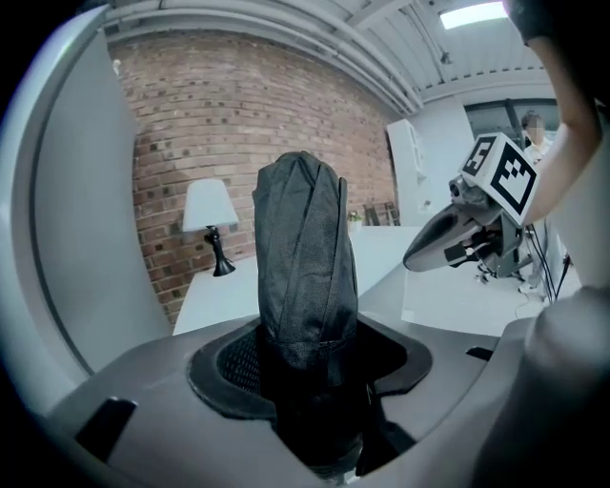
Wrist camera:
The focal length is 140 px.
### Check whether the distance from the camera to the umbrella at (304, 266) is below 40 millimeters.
Nope

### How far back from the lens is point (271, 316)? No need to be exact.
Roughly 8 centimeters from the viewpoint.

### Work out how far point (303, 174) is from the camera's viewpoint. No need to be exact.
Approximately 9 centimeters.

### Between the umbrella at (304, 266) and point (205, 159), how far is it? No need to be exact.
It comes to 79 centimeters.

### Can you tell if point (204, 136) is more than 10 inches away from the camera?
Yep

